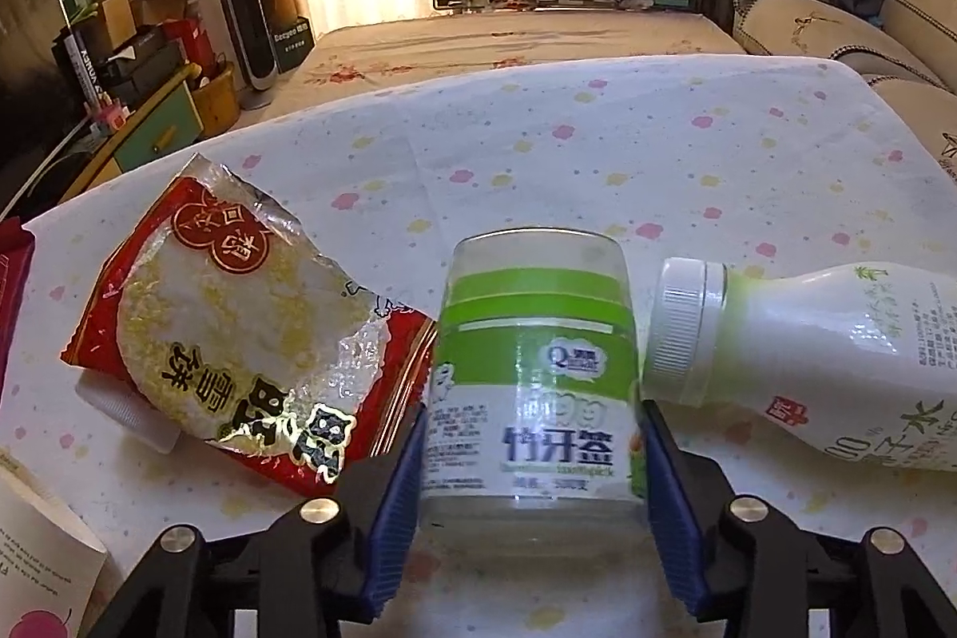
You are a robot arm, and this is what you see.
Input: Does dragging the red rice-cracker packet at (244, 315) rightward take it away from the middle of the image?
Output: no
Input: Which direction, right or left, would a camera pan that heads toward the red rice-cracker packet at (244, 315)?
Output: left
